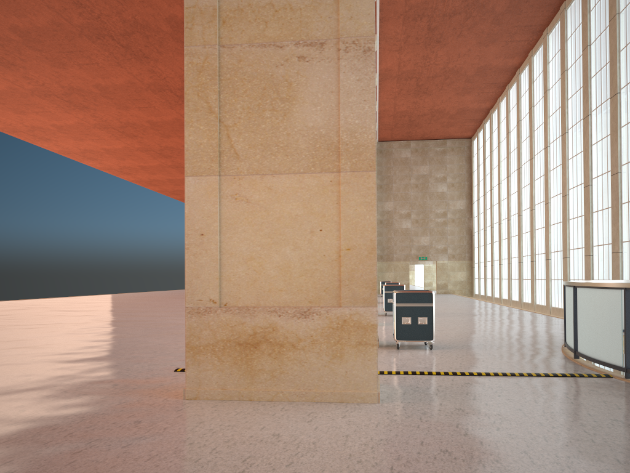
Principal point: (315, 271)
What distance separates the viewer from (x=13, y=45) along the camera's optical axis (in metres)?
35.9

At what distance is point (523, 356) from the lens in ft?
42.3

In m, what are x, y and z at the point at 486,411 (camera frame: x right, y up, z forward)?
(2.43, -1.97, 7.72)

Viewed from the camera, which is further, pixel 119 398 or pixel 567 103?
pixel 567 103

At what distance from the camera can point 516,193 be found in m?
42.0

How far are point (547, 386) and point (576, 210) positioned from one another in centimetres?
2306

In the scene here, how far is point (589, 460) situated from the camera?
5.61m

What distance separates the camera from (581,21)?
28.5 m

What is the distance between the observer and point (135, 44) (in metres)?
35.8

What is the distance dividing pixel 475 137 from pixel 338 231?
54.5m

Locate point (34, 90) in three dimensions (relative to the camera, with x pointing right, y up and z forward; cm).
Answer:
(-2290, 1482, 4438)

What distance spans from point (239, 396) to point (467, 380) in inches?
169

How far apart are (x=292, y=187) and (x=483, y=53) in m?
34.5

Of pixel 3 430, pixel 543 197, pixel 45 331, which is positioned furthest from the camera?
pixel 543 197

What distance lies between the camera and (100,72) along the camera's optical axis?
40768 millimetres

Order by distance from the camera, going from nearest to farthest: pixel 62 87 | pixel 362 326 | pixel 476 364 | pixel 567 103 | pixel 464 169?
1. pixel 362 326
2. pixel 476 364
3. pixel 567 103
4. pixel 62 87
5. pixel 464 169

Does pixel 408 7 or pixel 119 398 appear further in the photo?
pixel 408 7

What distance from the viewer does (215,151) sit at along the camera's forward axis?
8.58 meters

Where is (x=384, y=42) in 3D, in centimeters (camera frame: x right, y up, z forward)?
(458, 1509, 3574)

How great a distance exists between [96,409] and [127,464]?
8.87ft

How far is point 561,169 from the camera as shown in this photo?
104 ft

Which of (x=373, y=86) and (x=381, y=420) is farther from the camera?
(x=373, y=86)

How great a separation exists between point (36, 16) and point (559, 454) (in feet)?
120
